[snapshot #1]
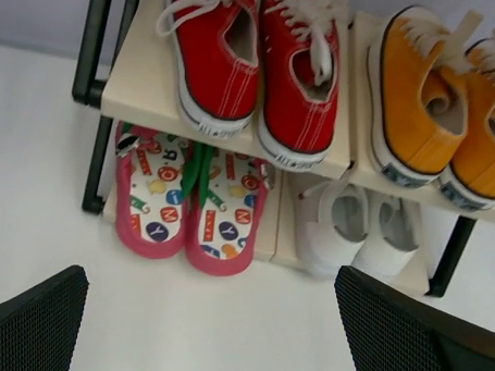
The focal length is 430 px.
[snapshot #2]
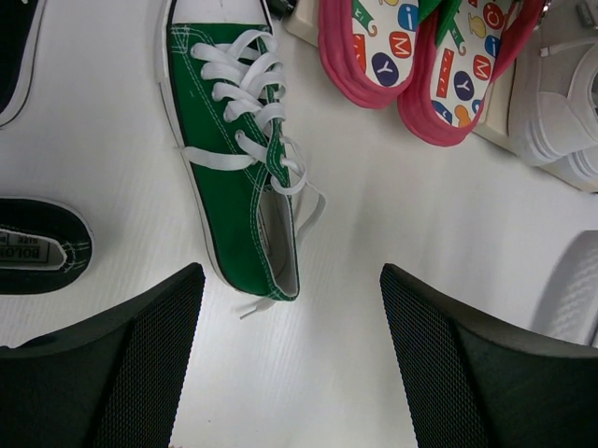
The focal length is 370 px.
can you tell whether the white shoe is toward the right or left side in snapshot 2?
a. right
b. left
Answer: a.
